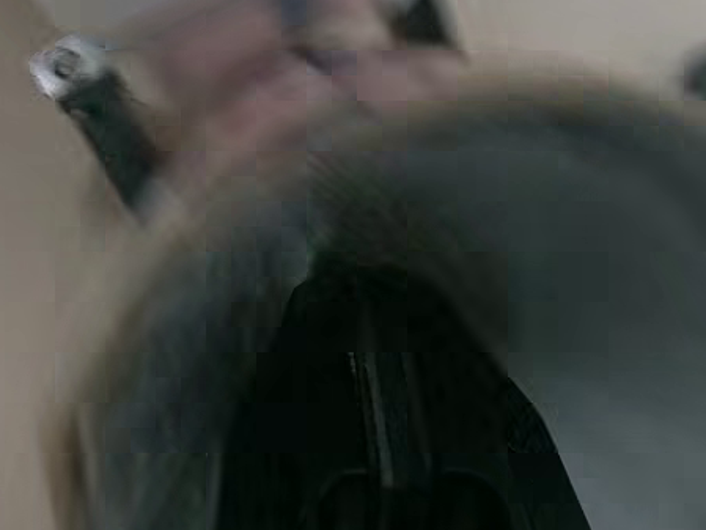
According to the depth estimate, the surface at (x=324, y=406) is 2.5 inches from the camera.
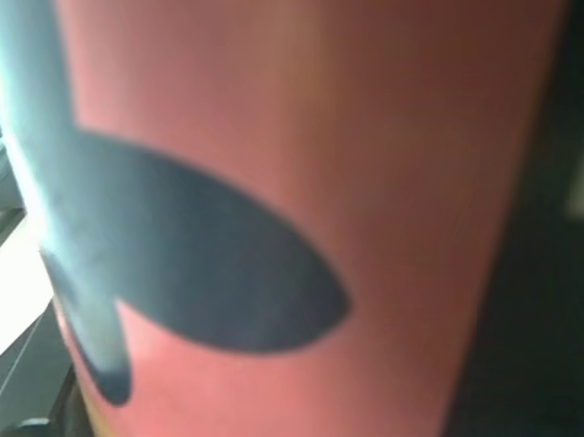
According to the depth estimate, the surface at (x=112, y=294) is 2.1 inches from the camera.
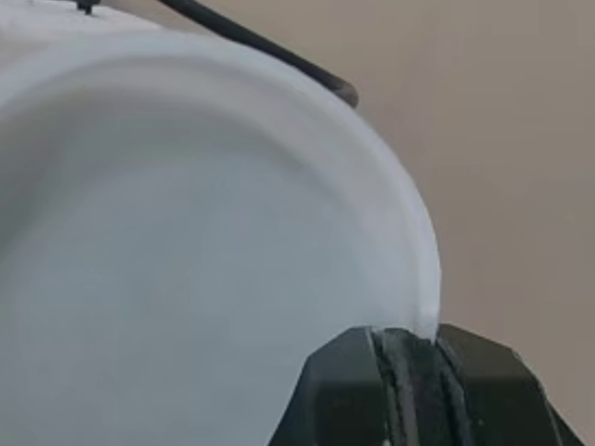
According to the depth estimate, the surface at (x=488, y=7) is 13.7 inches from the camera.
